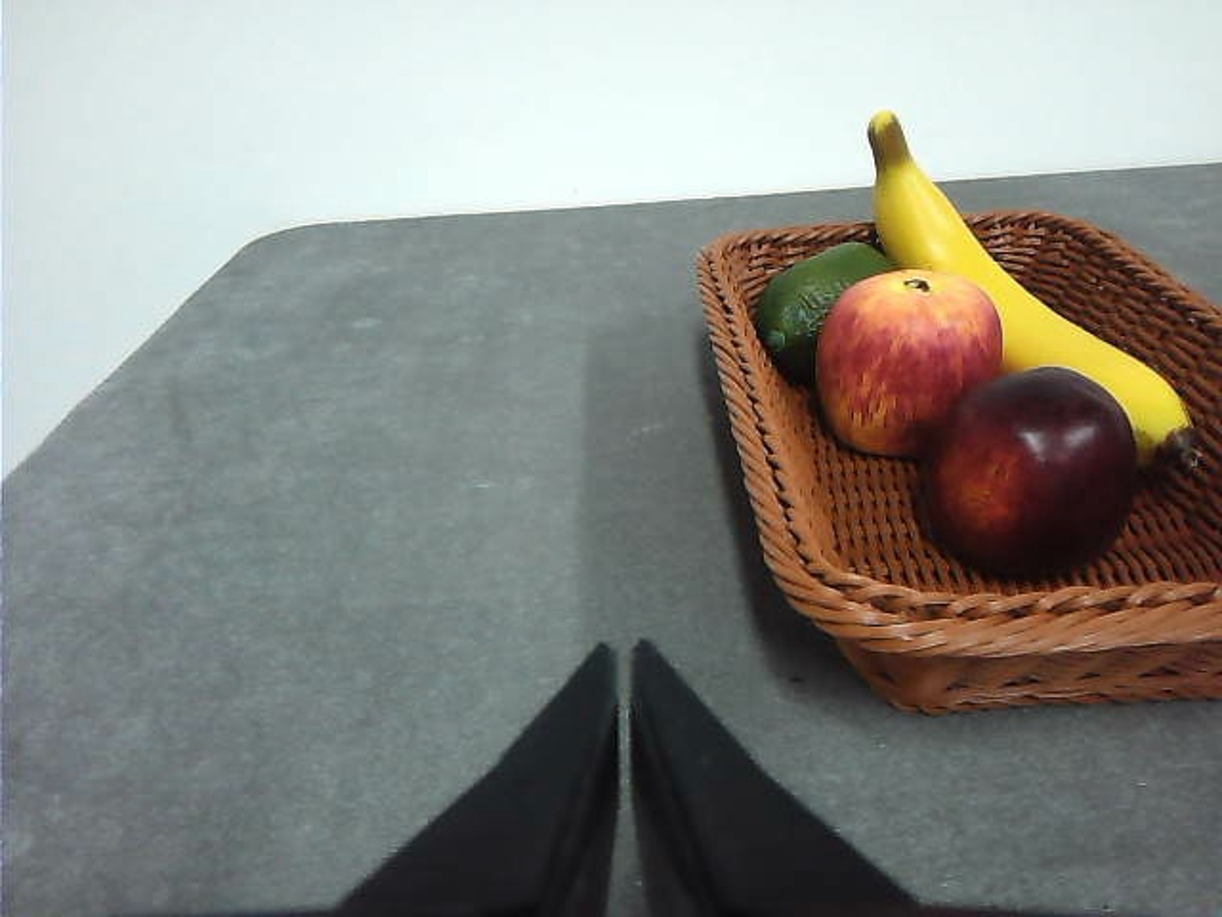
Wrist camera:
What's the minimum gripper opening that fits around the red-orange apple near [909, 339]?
About 2.6in.

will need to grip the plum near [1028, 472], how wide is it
About 2.4in.

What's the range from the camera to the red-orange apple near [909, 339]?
That's 12.4in.

